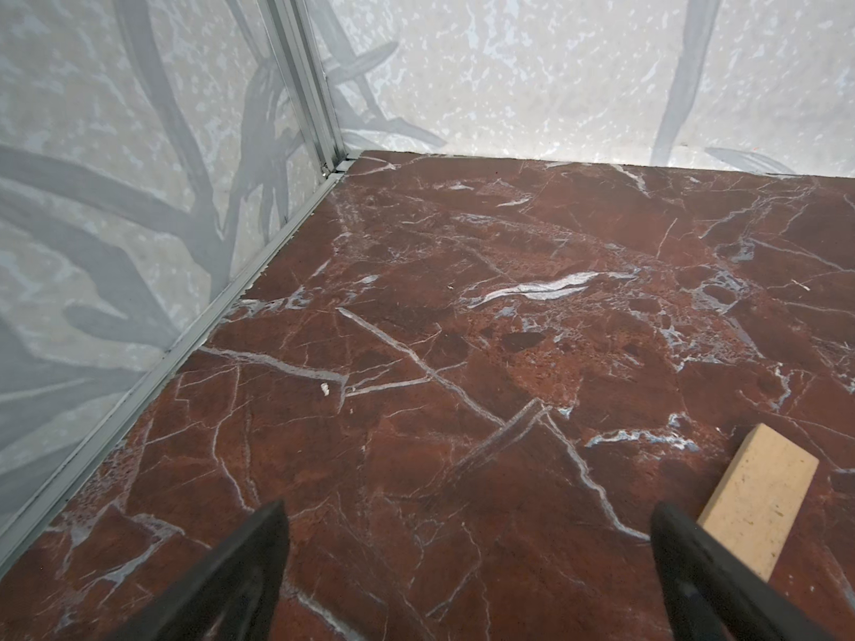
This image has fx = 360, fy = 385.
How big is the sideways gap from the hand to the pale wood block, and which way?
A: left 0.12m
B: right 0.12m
B
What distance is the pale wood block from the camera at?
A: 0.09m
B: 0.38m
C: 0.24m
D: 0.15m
D
